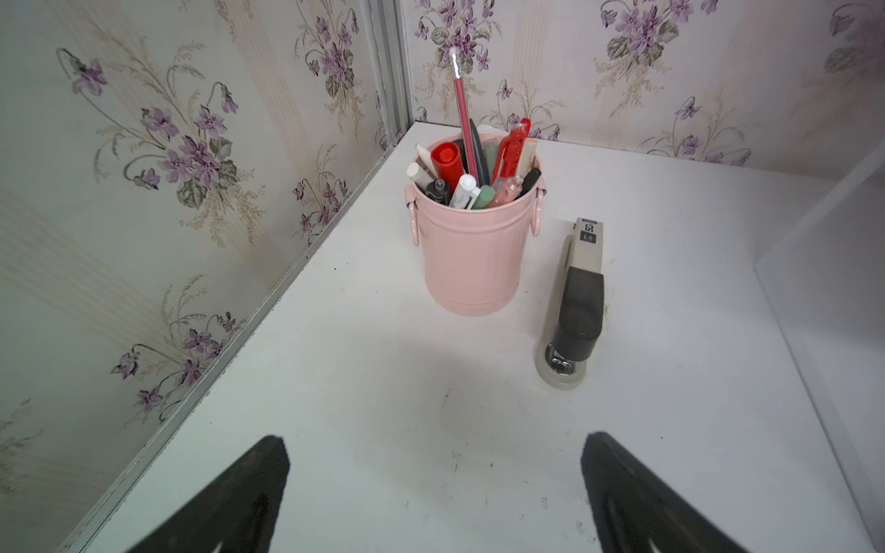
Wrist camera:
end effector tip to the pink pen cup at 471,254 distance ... 144 mm
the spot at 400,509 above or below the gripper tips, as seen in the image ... below
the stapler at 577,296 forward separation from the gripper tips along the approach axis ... 127 mm
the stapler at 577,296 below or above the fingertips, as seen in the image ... above
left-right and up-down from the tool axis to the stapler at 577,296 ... 100 mm to the right and 25 mm down
